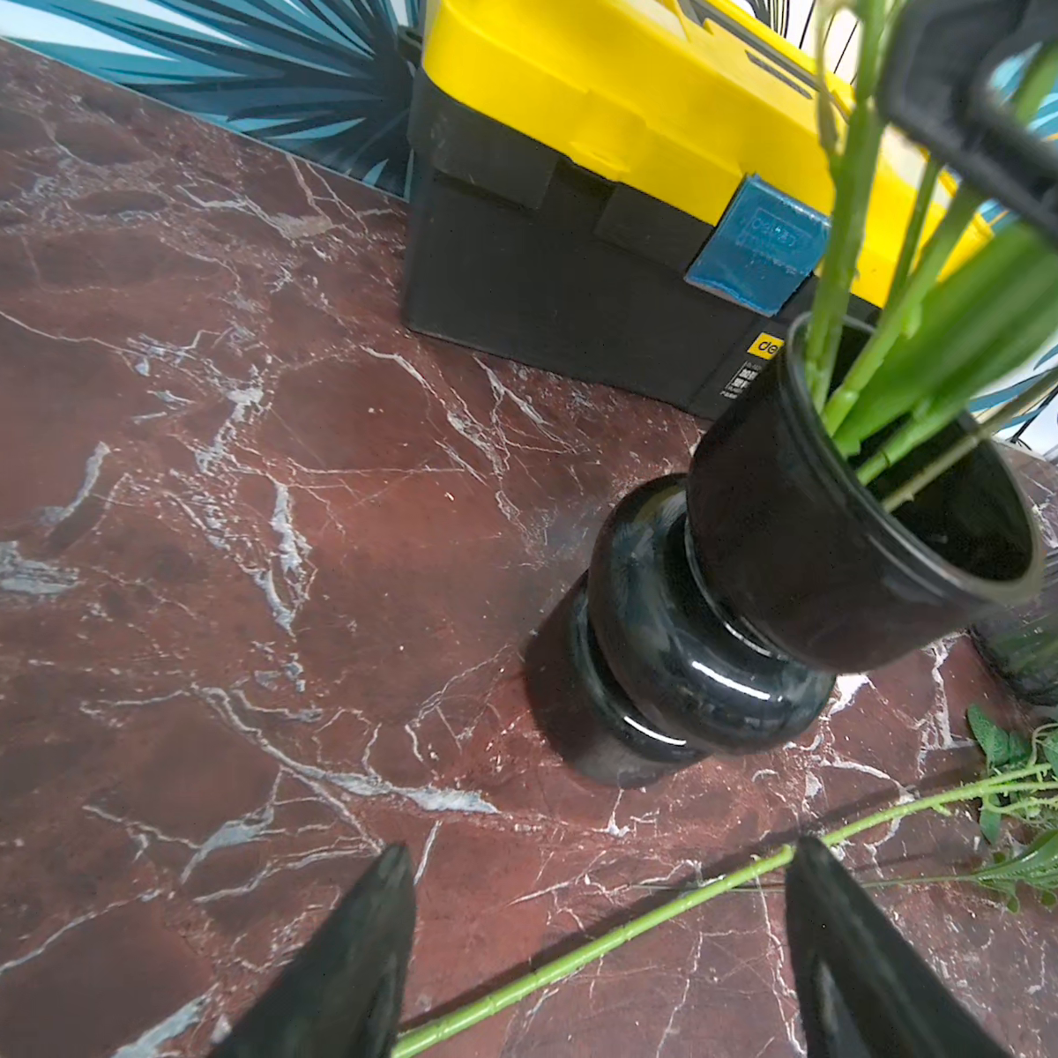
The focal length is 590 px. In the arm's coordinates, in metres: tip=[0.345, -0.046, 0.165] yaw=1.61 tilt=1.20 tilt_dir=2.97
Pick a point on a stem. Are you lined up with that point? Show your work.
Stem: at (1011, 780)
Spot straight below the gripper: (386, 953)
Gap right in the picture ~ 0.370 m
Gap up in the picture ~ 0.099 m
Picture right, in the arm's axes = (cos(yaw), sin(yaw)) = (cos(1.61), sin(1.61)) = (-0.039, 0.999)
Picture up, in the arm's axes = (-sin(yaw), cos(yaw)) = (-0.999, -0.039)
Move = gap right * picture right + gap up * picture up = 0.370 * (-0.039, 0.999) + 0.099 * (-0.999, -0.039) = (-0.113, 0.366) m
Goal = tip + move = (0.345, -0.046) + (-0.113, 0.366) = (0.232, 0.320) m
Length of the move = sqrt((-0.113)**2 + 0.366**2) = 0.383 m
Lined up (within 0.02 m)? 0.383 >= 0.02, so no
